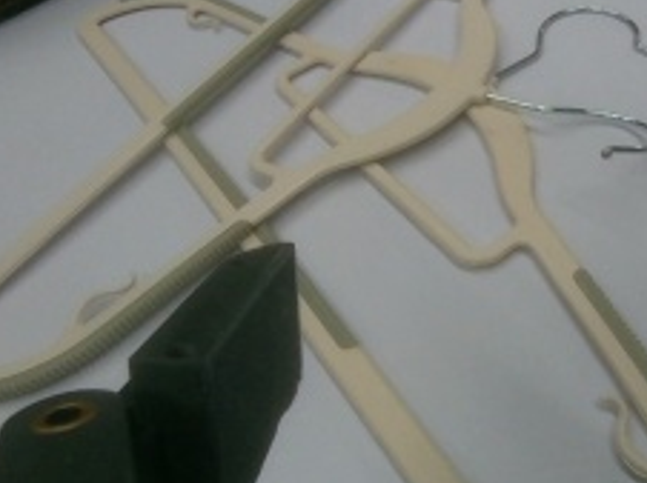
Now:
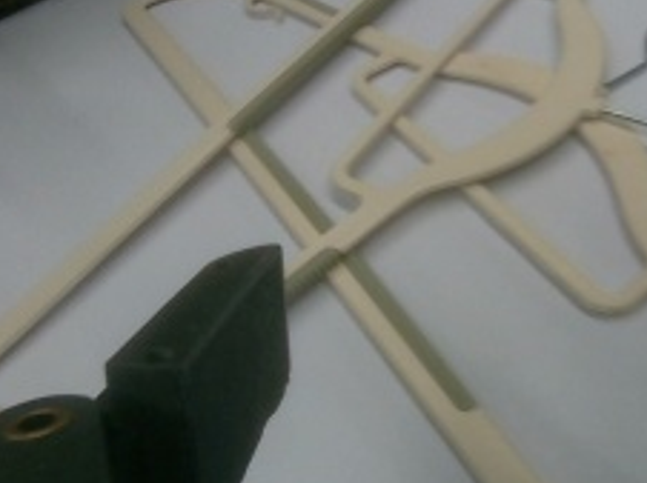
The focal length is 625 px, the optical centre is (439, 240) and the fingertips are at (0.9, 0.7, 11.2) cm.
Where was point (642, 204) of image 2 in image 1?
[515, 174]
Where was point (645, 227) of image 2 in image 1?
[516, 193]
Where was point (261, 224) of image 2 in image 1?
[189, 205]
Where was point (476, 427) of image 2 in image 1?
[356, 362]
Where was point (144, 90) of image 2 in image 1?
[95, 94]
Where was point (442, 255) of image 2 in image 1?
[340, 224]
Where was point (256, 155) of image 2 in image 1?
[186, 147]
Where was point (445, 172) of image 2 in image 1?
[347, 154]
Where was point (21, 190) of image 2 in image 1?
out of view
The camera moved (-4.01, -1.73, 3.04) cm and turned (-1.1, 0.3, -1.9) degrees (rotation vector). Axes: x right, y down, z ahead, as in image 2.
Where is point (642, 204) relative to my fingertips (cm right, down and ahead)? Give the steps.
Match in image 1: (515, 174)
Lens distortion: small
Without the rotation = (515, 174) rotated by (1.1, -0.3, 1.9) degrees = (514, 164)
Disparity in x = 514 − 642 = -128 px
Pixels from centre = 514 − 439 = 75 px
Depth = (focal length × move right − pixels from centre × move ahead) / disparity = (625 × (-4.01) − 75 × 3.04) / (-128) = (-2506.25 − 228) / (-128) = -2734.25 / (-128) = 21.4 cm
Right of the camera = (x − centre x) × depth / focal length = (642 − 439) × 21.4 / 625 = 7.0 cm
Down from the camera = (y − centre y) × depth / focal length = (204 − 240) × 21.4 / 625 = -1.2 cm
Offset = (right, down, depth) − fingertips = (7.0, -1.2, 21.4) − (0.9, 0.7, 11.2) = (6.1, -1.9, 10.2) cm
Would closing now pinch that exact spot? no
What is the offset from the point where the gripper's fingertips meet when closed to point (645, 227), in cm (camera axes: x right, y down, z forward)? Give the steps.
Match in image 1: (516, 193)
Lens distortion: small
Without the rotation = (516, 193) rotated by (1.1, -0.3, 1.9) degrees = (515, 183)
Disparity in x = 515 − 645 = -130 px
Pixels from centre = 515 − 439 = 76 px
Depth = (focal length × move right − pixels from centre × move ahead) / disparity = (625 × (-4.01) − 76 × 3.04) / (-130) = (-2506.25 − 231.04) / (-130) = -2737.29 / (-130) = 21.1 cm
Right of the camera = (x − centre x) × depth / focal length = (645 − 439) × 21.1 / 625 = 7.0 cm
Down from the camera = (y − centre y) × depth / focal length = (227 − 240) × 21.1 / 625 = -0.4 cm
Offset = (right, down, depth) − fingertips = (7.0, -0.4, 21.1) − (0.9, 0.7, 11.2) = (6.1, -1.1, 9.9) cm
Would closing now pinch that exact spot? no
